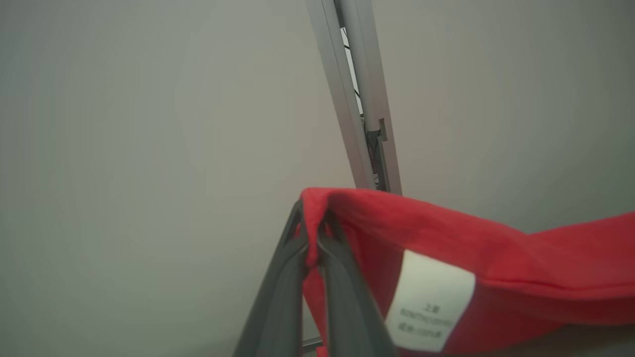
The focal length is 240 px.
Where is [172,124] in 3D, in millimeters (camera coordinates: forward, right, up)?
(306, -181, 83)

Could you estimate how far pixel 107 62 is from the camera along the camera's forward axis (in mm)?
268

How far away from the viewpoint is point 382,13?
10.87 inches

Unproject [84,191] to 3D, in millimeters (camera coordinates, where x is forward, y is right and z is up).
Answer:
(337, -331, -2)

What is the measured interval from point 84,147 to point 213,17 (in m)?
0.239

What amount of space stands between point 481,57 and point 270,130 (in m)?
0.289

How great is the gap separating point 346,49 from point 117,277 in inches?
20.30

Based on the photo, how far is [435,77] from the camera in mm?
311

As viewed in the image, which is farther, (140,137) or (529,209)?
(529,209)

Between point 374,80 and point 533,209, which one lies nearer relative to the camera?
point 374,80

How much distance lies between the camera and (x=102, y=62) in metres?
0.268

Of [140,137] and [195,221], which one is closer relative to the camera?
[140,137]

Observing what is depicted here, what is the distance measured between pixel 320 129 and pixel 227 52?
0.141 meters

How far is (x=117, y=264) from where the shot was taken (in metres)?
0.400

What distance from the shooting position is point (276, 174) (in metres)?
0.348

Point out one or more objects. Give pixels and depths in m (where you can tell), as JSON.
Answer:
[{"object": "grey metal rail", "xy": [367, 99], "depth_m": 0.322}, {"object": "white care label", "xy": [429, 303]}]

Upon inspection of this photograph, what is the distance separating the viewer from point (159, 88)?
28.6 cm

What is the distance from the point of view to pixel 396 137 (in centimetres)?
34.6
